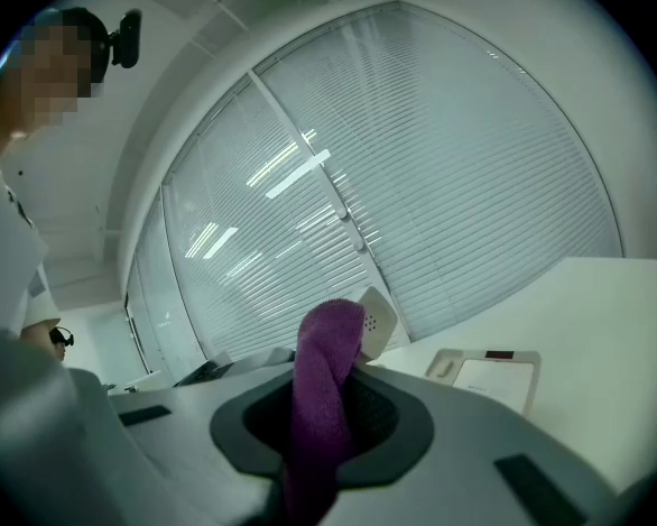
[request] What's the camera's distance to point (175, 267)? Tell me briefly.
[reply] The estimated depth of point (175, 267) from the camera is 37.0 inches.
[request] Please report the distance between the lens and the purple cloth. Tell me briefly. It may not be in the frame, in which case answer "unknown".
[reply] From the lens, the purple cloth is about 2.4 inches away.
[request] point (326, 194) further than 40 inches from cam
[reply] No.
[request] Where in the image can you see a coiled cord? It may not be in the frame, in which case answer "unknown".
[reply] unknown
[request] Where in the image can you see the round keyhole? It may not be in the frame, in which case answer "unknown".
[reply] unknown
